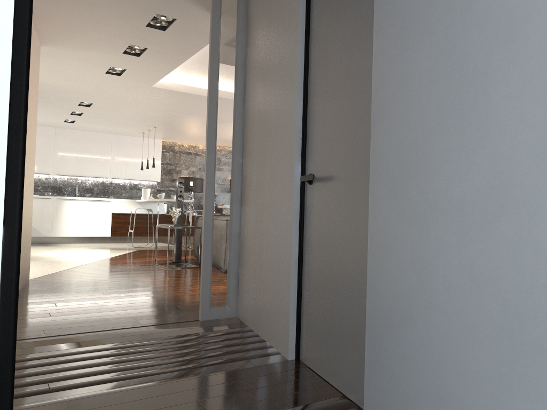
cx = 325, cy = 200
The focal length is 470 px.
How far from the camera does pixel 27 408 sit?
181cm

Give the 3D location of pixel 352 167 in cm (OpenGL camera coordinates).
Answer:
(12, 14, -205)

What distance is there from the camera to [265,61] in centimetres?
310

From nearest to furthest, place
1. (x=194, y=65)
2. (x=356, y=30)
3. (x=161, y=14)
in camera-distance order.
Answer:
(x=356, y=30)
(x=161, y=14)
(x=194, y=65)

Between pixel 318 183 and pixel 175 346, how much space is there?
1282mm

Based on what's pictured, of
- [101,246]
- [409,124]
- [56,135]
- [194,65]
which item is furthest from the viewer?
[56,135]

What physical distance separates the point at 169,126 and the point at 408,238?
9.24m

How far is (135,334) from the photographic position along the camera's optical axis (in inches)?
115

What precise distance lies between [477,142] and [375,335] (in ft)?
2.14

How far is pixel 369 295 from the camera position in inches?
55.8

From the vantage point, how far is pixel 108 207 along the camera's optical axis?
34.3 feet

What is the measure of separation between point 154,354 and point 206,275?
34.9 inches

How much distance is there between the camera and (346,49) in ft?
7.04

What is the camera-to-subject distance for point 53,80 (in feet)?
21.0

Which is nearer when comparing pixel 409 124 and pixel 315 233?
pixel 409 124

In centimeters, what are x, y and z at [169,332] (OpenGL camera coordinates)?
(-99, -84, -300)

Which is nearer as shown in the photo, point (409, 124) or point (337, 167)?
point (409, 124)

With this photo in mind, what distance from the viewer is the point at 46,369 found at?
2246 mm

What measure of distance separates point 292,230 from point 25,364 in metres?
1.46

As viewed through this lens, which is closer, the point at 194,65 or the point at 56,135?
the point at 194,65

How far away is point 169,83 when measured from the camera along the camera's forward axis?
22.0 feet

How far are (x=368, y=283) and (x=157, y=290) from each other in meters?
3.63

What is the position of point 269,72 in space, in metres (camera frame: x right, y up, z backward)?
(-0.36, 0.82, -3.01)
